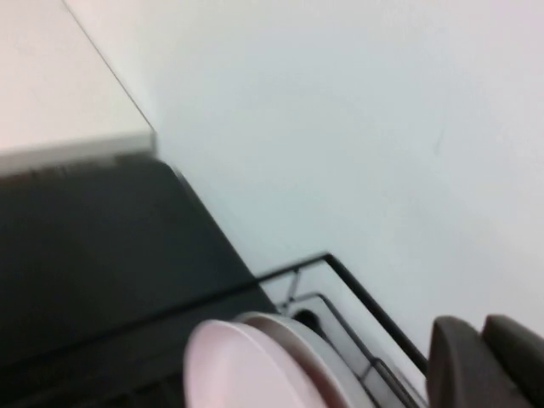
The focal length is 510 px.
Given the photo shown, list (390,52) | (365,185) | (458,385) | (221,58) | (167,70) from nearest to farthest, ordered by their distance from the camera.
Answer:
(458,385) → (390,52) → (365,185) → (221,58) → (167,70)

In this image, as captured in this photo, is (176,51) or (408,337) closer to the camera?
(408,337)

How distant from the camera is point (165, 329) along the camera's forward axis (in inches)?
21.07

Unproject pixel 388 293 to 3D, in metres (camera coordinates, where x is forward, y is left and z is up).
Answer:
(0.418, -0.095, -0.063)

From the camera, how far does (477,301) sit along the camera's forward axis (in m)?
0.340

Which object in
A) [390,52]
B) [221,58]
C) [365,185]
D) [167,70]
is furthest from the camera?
[167,70]

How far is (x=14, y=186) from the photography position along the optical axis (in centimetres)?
64.7

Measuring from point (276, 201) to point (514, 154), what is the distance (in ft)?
0.890

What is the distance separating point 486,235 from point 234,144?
12.39 inches

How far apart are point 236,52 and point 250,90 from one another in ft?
0.125

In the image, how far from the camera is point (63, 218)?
2.047 ft

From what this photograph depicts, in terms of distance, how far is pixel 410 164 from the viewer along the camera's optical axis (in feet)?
1.161

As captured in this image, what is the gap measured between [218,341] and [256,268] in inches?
8.51

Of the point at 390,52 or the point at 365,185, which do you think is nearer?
the point at 390,52

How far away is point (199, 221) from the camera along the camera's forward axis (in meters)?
0.659

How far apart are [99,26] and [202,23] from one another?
0.384 m

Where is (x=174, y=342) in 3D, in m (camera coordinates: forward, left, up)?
(0.525, 0.098, -0.128)

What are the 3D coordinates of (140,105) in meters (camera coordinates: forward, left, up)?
(0.783, 0.197, 0.167)

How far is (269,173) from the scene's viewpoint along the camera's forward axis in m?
0.519

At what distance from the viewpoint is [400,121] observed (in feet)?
1.145

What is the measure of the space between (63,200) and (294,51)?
375mm

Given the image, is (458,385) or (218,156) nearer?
(458,385)

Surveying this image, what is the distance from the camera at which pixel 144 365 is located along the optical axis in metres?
0.490
